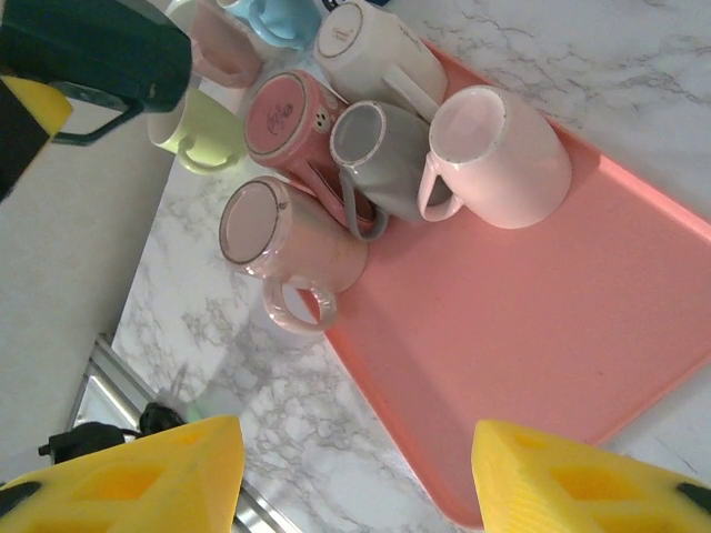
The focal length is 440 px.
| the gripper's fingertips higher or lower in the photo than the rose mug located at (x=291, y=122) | Lower. |
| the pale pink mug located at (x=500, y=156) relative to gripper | Right: 8 centimeters; up: 2 centimeters; forward: 20 centimeters. |
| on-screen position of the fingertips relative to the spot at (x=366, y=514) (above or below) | Above. |
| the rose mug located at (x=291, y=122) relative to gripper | Left: 6 centimeters; up: 3 centimeters; forward: 30 centimeters. |
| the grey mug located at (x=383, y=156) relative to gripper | Right: 2 centimeters; up: 2 centimeters; forward: 25 centimeters. |
